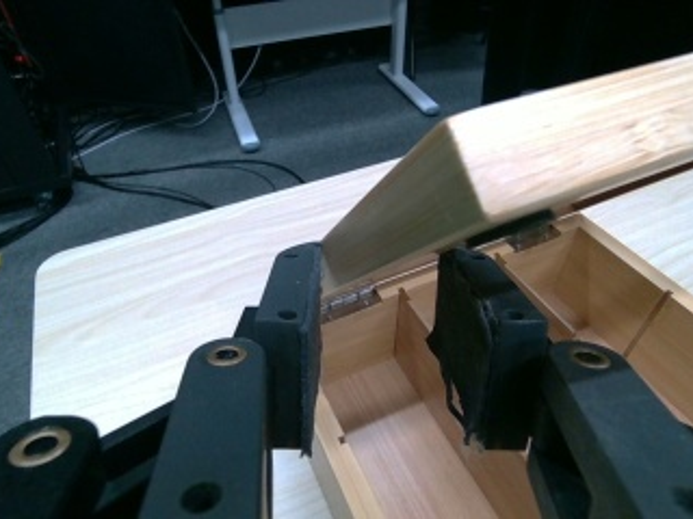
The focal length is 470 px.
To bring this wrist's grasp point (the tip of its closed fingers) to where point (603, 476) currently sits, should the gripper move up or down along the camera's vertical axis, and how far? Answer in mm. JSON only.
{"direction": "down", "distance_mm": 17}

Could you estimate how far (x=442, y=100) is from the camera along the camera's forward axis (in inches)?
82.11

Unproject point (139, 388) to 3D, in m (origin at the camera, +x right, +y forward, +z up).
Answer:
(-0.142, 0.320, -0.089)

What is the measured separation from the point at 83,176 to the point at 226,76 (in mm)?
672

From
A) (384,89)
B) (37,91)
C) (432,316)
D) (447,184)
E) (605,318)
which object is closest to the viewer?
(447,184)

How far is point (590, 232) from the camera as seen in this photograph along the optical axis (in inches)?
12.21

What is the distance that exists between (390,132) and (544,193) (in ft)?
6.120

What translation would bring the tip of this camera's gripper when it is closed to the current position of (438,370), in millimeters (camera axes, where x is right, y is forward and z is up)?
(46, 162, -58)

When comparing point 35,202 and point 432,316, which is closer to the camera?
point 432,316

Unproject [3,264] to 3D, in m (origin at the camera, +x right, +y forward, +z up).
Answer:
(-0.978, 1.317, -0.015)

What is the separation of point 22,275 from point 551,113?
1540 millimetres

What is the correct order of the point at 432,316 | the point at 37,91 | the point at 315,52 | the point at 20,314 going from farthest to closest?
the point at 315,52
the point at 37,91
the point at 20,314
the point at 432,316

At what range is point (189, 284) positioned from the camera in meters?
0.392

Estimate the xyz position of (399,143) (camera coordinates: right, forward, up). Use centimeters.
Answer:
(20.1, 178.5, 43.9)

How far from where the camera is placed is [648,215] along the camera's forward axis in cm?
44.1

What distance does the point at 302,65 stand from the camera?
7.764 ft

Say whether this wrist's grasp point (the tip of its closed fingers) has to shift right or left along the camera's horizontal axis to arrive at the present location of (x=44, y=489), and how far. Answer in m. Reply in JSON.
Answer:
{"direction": "left", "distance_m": 0.039}

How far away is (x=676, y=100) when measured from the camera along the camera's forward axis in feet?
0.212

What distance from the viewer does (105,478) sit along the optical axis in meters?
0.060

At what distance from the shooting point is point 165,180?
1.632 meters

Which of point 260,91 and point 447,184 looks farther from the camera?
point 260,91

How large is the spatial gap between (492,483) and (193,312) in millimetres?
244

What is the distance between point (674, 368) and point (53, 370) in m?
0.408

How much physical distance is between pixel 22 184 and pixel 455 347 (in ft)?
5.554

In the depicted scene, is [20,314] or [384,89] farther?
[384,89]

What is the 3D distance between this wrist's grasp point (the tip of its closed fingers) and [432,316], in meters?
0.185

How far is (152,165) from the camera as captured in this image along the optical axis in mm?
1702
